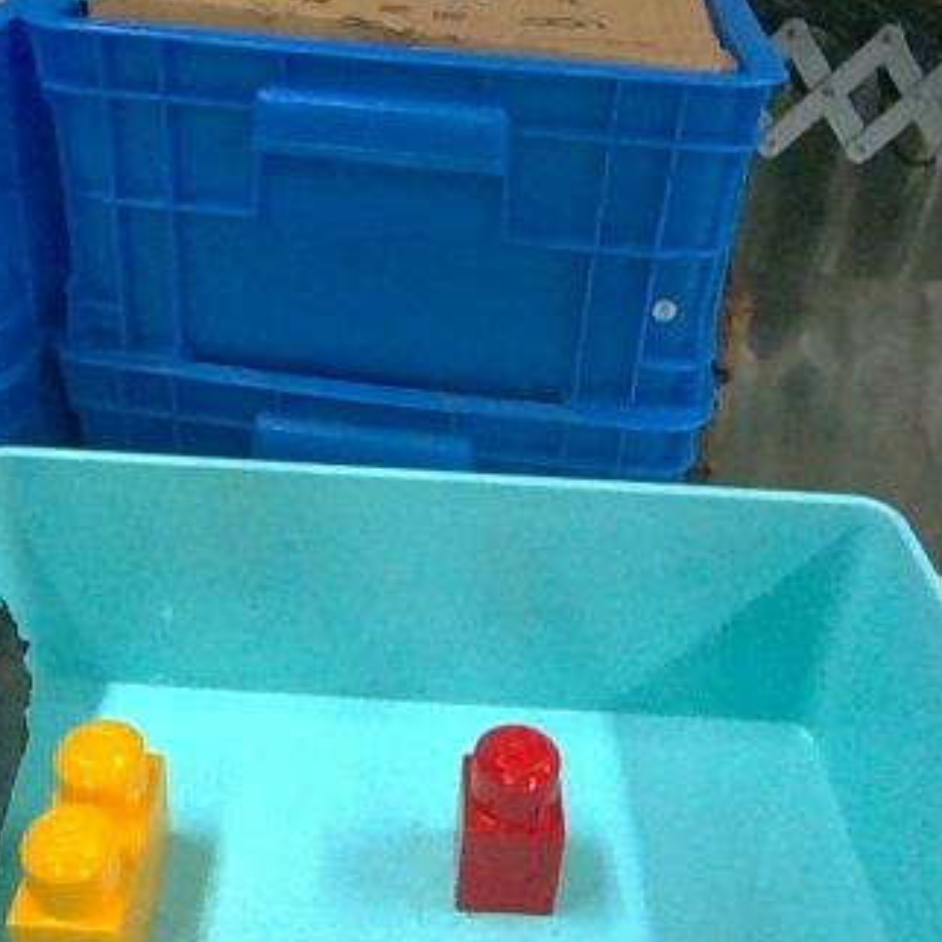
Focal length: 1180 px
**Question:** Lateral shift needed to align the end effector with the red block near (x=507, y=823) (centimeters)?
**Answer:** About 2.1 cm right.

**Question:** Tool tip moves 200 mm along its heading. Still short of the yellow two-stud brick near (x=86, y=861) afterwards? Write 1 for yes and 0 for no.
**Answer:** 0

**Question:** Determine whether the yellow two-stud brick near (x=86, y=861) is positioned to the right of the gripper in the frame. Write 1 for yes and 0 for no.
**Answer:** 0

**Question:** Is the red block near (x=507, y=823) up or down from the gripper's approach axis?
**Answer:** It's down in the gripper's frame.

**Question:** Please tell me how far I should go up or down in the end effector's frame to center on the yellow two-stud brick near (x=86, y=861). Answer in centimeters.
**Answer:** You'd move 19.0 cm down.

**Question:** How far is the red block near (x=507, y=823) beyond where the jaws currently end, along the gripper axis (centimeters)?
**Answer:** 16.2 cm forward.

